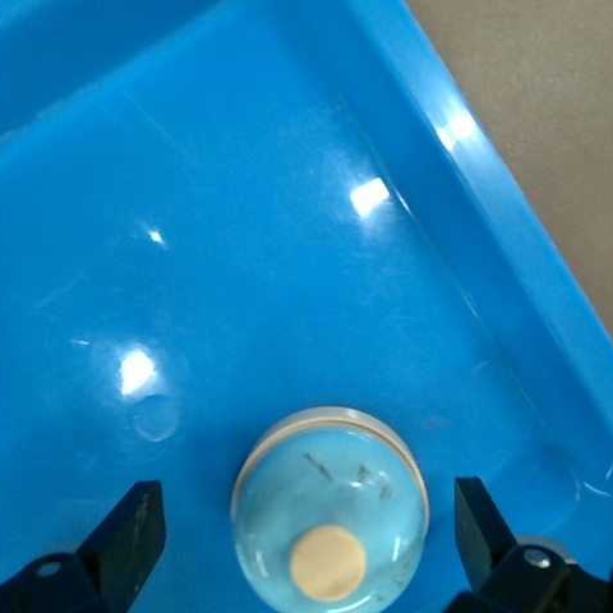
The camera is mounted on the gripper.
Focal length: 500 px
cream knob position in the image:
column 328, row 565
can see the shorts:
false
